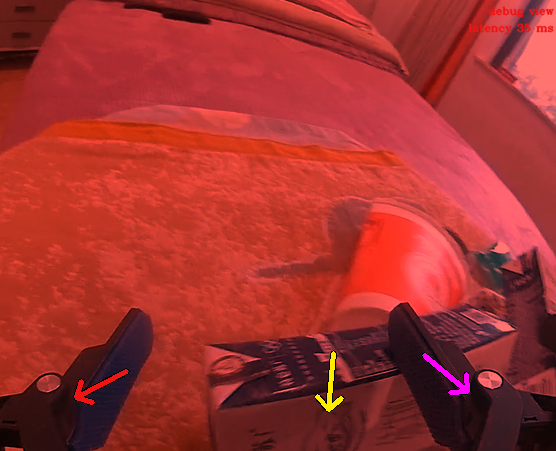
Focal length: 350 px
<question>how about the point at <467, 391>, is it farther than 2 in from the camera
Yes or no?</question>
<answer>Yes.</answer>
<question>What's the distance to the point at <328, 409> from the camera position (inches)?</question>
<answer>3.8</answer>
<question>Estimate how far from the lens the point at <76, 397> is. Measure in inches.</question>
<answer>2.5</answer>
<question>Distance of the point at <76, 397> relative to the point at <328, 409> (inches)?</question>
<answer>2.8</answer>
